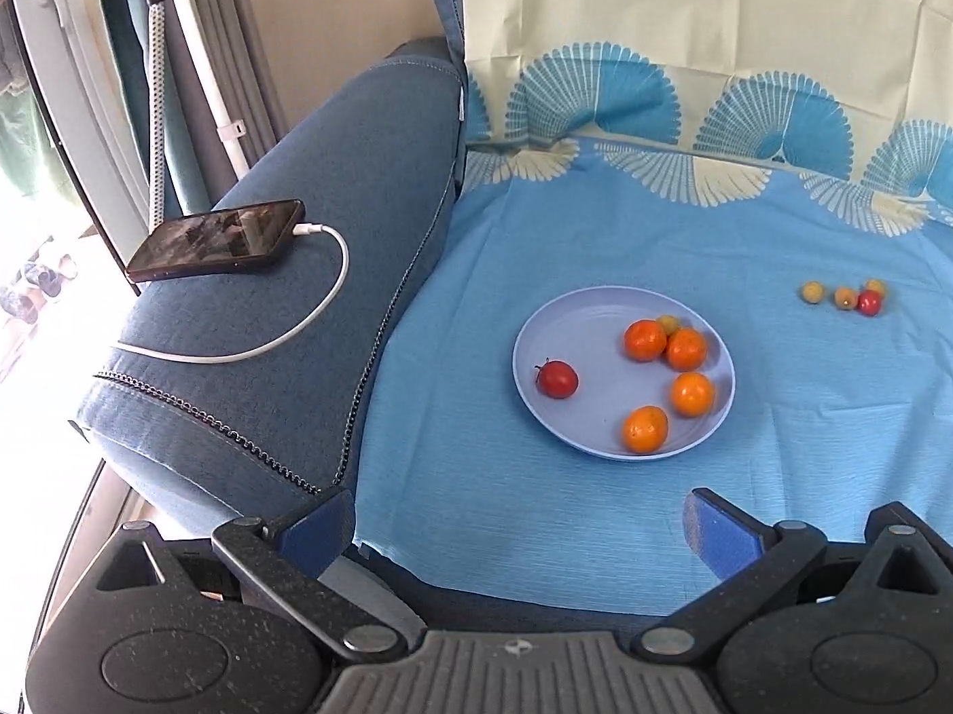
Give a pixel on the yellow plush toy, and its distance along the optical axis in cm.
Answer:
I don't see a yellow plush toy.
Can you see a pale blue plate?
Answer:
yes
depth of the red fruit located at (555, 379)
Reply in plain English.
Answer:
Its depth is about 42.1 cm.
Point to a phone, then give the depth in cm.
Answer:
(218, 243), 32.9 cm
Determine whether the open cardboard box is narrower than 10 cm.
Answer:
I can't spot any open cardboard box.
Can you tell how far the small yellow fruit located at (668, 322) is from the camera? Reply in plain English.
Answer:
It's about 45.8 cm away.
